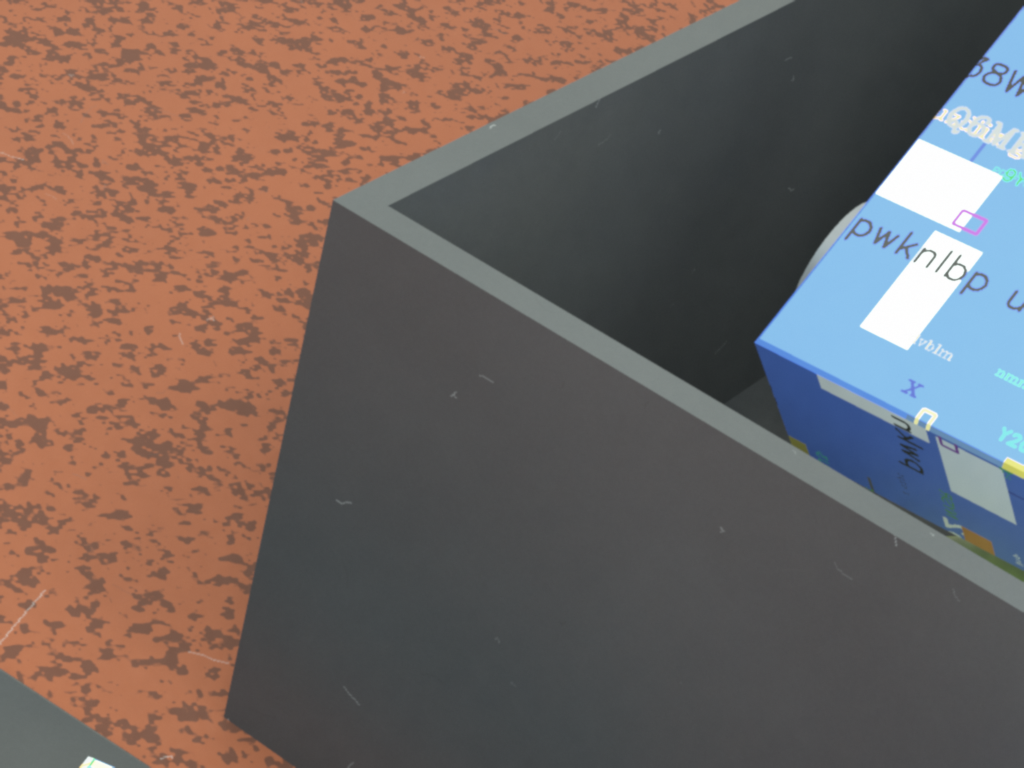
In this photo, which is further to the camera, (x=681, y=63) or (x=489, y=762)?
(x=681, y=63)

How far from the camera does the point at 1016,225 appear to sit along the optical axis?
52.2cm

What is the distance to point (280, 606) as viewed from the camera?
0.544m

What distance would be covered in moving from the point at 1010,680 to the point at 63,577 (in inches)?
8.59

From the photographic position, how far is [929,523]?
66.5cm

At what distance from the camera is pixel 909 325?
1.694ft

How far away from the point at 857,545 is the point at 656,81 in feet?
0.456

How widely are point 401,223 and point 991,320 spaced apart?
0.347 ft

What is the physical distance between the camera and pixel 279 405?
65.3cm

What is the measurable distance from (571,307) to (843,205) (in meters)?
0.123

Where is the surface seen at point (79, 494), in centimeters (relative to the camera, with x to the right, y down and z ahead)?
(-9.1, 2.3, 61.2)

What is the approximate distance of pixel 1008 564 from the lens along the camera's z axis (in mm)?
547

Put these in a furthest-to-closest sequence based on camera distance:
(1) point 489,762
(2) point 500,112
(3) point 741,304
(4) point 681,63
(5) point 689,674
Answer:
(2) point 500,112
(3) point 741,304
(4) point 681,63
(1) point 489,762
(5) point 689,674

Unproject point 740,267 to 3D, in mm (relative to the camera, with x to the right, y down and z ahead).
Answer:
(51, -26, 651)

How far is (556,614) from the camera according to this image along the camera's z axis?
50.2 centimetres

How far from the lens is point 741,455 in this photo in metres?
0.465

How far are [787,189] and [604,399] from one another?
185 millimetres

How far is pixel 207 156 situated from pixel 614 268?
17.4 centimetres

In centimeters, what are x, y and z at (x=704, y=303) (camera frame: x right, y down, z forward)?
(4.3, -1.8, 64.4)

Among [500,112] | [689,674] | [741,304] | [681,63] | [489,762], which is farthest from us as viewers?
[500,112]

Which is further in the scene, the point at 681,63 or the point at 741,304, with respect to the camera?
the point at 741,304

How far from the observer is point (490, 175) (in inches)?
20.75

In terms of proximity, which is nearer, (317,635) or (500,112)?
(317,635)
